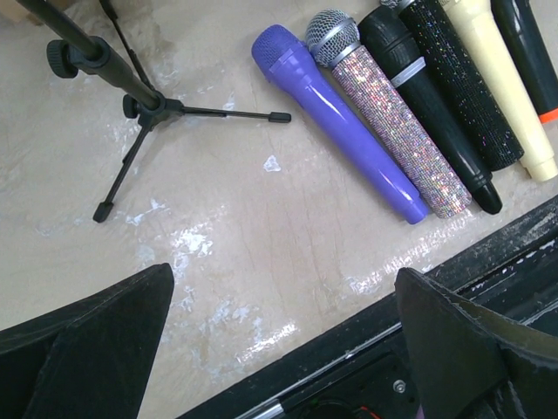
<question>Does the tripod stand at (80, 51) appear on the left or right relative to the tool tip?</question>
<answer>left</answer>
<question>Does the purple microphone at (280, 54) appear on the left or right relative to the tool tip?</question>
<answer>left</answer>
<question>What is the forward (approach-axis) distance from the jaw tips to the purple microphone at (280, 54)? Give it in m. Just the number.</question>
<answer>0.247</answer>
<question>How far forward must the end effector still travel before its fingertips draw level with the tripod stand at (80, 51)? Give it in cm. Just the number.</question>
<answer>12.2</answer>
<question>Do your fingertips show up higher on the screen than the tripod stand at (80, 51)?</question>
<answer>no</answer>
